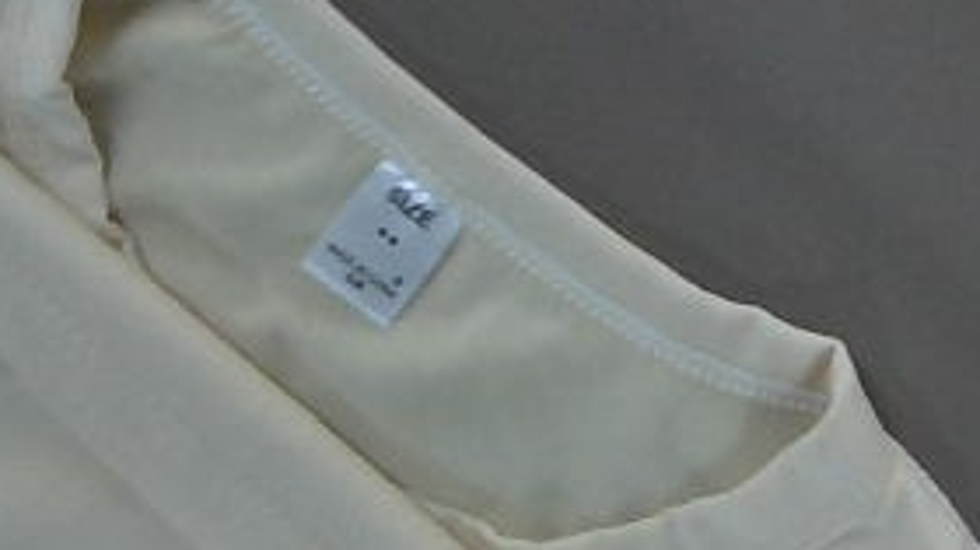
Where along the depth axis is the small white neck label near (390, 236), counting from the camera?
Roughly 306 millimeters.
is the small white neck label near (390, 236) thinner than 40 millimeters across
Yes.
